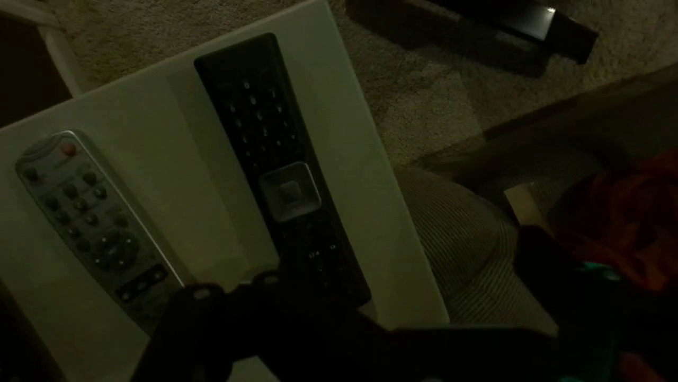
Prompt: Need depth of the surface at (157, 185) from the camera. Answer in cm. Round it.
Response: Depth: 26 centimeters.

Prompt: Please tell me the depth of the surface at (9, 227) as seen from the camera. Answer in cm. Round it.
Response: Around 26 centimeters.

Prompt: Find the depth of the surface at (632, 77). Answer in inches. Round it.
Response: About 41 inches.

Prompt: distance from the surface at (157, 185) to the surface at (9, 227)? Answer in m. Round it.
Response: It comes to 0.10 meters.

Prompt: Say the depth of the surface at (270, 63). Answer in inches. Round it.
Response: Estimated at 9 inches.

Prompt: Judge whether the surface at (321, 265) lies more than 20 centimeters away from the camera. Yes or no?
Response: Yes

